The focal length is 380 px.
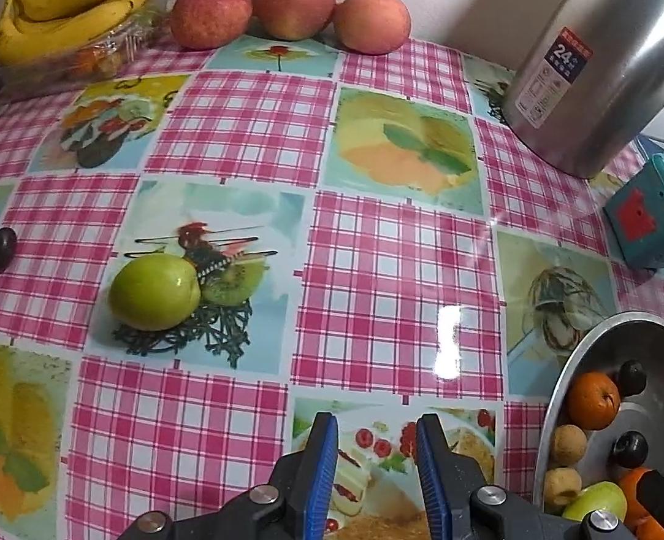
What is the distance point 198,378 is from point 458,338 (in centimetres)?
14.6

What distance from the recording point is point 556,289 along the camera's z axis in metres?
0.231

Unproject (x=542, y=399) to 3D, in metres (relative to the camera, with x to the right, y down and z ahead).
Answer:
(0.128, 0.076, 0.194)

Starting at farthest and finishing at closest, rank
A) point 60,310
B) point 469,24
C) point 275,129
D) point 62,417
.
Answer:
point 469,24, point 275,129, point 60,310, point 62,417

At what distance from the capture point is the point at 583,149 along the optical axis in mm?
269

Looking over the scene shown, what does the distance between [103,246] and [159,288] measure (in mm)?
78

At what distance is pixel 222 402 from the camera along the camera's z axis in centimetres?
17.6

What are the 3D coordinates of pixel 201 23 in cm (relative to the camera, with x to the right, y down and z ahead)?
(-12.3, -22.7, 27.5)

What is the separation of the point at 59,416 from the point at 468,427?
9.10 inches

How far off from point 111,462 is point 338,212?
19.6cm

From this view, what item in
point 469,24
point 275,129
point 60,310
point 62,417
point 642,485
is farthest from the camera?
point 469,24

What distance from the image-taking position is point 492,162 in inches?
10.80

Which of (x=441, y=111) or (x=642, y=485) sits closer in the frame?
(x=642, y=485)

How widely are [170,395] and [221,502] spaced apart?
0.060 metres

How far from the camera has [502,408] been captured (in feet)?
0.621

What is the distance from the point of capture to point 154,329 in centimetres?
17.4

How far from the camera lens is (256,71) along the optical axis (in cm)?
29.2

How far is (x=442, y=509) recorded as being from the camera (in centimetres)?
6.7

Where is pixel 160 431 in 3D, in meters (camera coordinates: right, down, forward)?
(-0.090, 0.078, 0.165)

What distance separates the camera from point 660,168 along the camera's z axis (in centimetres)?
20.6

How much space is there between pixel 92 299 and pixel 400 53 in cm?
34.8

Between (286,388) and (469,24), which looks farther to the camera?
(469,24)
